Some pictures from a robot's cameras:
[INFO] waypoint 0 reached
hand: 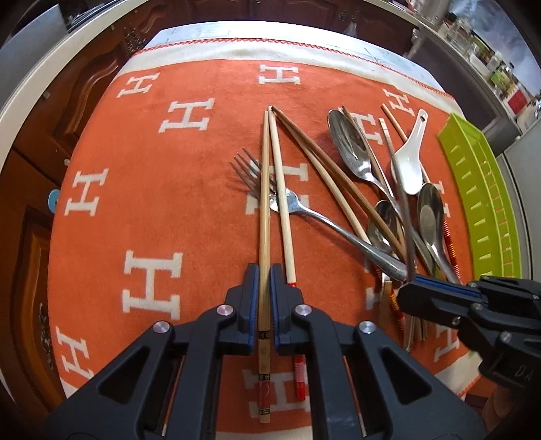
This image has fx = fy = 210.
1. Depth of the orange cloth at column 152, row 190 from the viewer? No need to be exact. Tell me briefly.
Roughly 14 centimeters from the viewpoint.
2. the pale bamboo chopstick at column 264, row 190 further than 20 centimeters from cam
no
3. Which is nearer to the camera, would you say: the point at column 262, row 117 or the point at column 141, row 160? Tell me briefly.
The point at column 141, row 160, I think.
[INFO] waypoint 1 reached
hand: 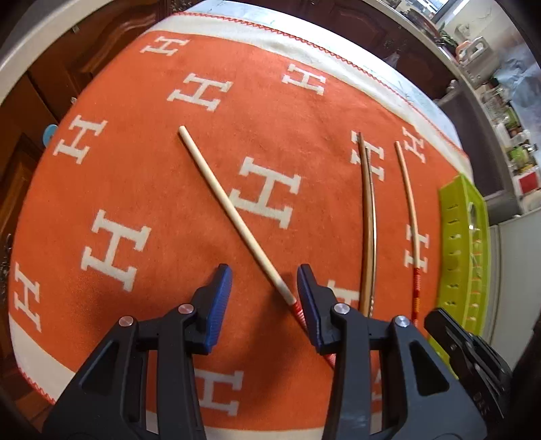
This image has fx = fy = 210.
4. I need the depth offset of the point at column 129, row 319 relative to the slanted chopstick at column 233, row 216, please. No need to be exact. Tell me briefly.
Around -7 centimeters, I think.
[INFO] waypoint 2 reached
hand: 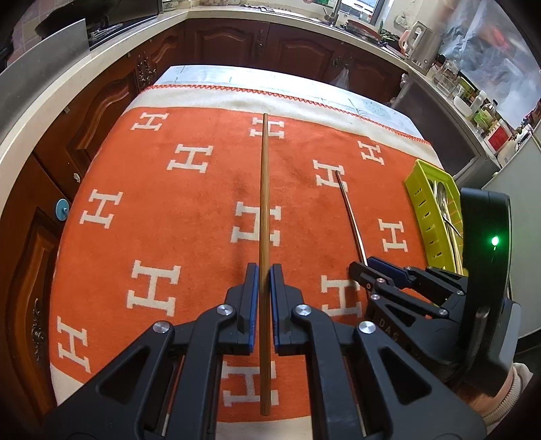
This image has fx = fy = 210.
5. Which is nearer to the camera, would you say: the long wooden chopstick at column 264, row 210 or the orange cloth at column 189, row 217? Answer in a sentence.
The closer one is the long wooden chopstick.
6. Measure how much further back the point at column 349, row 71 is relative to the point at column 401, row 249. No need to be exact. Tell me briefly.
56 centimeters.
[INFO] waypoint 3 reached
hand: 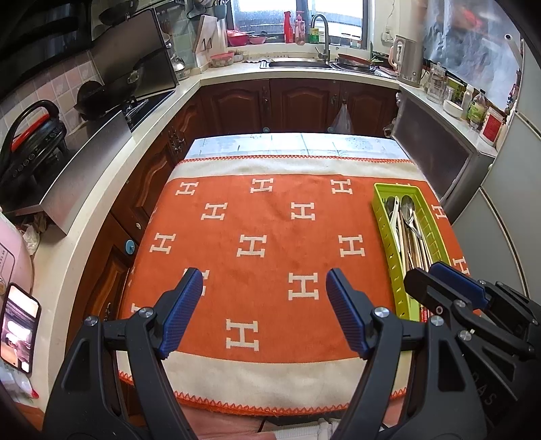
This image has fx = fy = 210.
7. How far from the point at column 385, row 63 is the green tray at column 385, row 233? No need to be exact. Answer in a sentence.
I get 135 centimeters.
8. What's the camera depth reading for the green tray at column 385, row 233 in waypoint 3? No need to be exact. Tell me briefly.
Somewhere near 32 centimeters.
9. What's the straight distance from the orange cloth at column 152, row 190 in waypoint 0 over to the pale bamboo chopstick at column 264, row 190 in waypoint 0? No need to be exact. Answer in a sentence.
That's roughly 9 centimeters.
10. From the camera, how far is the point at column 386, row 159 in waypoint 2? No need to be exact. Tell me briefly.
Maybe 31 centimeters.
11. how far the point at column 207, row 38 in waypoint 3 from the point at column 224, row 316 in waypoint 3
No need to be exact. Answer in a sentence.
I get 133 centimeters.
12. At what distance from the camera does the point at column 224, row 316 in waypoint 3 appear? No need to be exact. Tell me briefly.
About 28 centimeters from the camera.
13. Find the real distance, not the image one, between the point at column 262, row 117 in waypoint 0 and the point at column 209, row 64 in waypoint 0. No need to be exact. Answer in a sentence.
They're about 12 centimeters apart.
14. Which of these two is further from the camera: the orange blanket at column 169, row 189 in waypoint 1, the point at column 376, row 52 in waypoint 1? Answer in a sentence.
The point at column 376, row 52 in waypoint 1 is the farther one.
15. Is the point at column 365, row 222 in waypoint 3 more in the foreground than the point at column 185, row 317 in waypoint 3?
no
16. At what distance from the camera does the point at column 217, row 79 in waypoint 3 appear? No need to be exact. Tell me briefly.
Looks like 86 centimeters.
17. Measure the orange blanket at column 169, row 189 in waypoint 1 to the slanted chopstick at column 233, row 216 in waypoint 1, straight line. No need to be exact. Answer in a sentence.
The distance is about 5 centimeters.
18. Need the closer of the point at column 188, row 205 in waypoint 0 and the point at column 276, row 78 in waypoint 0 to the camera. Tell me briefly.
The point at column 188, row 205 in waypoint 0.
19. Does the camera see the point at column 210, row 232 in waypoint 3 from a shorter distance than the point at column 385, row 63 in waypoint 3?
yes
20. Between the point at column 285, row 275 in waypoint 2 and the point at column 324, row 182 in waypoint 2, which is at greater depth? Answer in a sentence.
The farther one is the point at column 324, row 182 in waypoint 2.
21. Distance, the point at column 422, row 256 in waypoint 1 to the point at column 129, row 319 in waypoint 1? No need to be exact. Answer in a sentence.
That's roughly 25 centimeters.
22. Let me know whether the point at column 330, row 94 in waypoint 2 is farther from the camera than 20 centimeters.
yes
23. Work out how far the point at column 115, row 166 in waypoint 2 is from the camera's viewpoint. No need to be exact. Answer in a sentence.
I'd estimate 20 centimeters.
